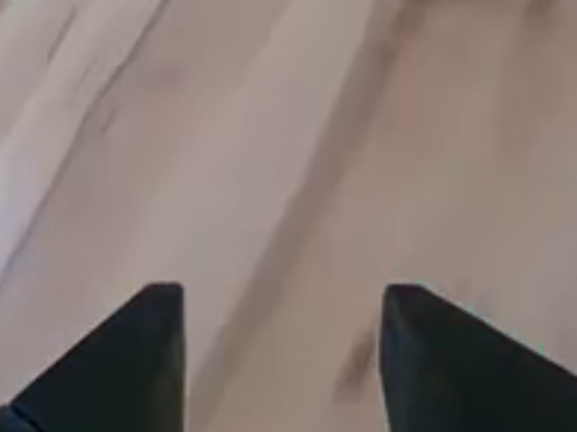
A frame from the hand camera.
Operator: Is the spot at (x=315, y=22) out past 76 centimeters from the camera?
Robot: No.
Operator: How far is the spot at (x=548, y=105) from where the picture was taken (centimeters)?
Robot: I'd say 31.9 centimeters.
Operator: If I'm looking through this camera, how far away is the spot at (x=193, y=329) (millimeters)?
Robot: The depth is 324 millimeters.
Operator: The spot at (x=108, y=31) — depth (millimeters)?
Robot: The camera is 396 millimeters from the spot at (x=108, y=31).
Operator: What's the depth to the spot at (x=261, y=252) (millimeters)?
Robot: It's 329 millimeters away.
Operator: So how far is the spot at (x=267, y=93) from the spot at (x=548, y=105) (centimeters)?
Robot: I'd say 10.0 centimeters.
